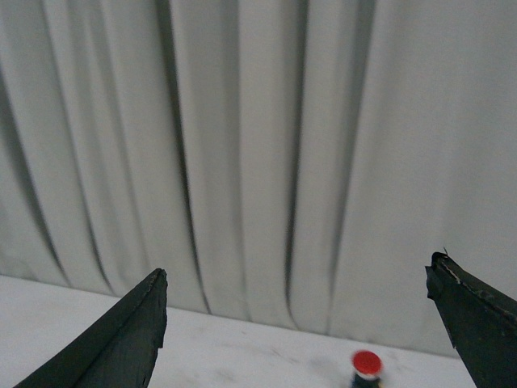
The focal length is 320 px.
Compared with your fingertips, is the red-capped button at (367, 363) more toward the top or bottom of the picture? bottom
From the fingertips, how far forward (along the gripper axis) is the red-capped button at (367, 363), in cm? 18.2
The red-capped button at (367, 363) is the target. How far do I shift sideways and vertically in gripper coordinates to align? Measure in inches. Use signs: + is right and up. [5.3, -13.1]
